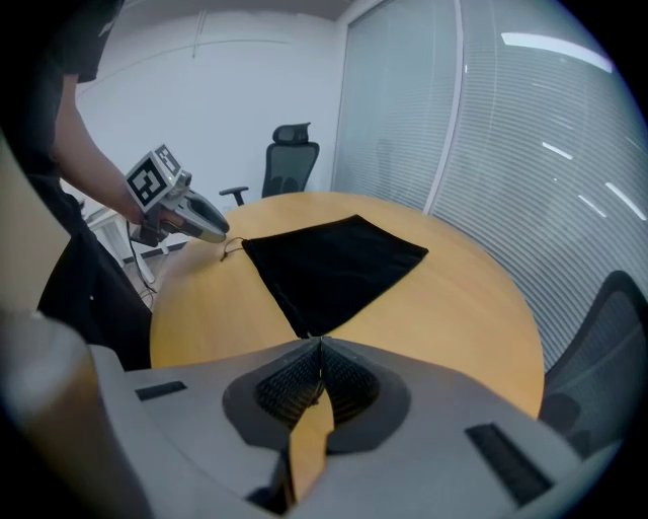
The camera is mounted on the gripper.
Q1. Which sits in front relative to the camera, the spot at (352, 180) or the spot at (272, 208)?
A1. spot at (272, 208)

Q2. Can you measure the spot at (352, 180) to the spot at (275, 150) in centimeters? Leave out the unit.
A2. 69.3

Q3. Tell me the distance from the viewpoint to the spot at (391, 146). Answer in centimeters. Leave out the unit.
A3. 77.3

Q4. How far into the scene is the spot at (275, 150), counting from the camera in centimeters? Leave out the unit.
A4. 106.0

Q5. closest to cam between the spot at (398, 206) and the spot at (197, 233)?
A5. spot at (197, 233)

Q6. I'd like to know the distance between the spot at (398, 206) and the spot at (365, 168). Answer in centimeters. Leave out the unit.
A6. 55.6

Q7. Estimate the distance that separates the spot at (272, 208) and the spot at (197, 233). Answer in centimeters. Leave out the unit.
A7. 31.7

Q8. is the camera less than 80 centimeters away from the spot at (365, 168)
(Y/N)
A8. N

